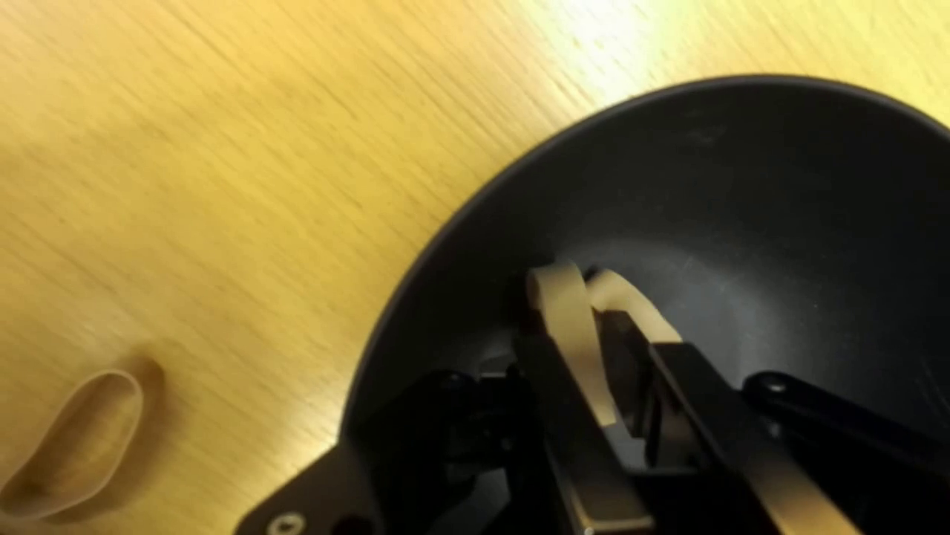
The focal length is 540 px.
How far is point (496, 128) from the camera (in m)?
0.163
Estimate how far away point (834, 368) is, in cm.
16.9
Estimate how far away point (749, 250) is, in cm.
16.4
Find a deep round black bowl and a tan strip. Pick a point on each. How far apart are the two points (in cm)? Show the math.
Deep round black bowl: at (750, 188), depth ≈ 14.7 cm
Tan strip: at (67, 469), depth ≈ 16.8 cm
Difference across the image ≈ 21.7 cm
Depth difference = 16.8 − 14.7 = 2.1 cm
Distance = √(difference across the image² + depth difference²) = √(21.7² + 2.1²) = 21.8 cm
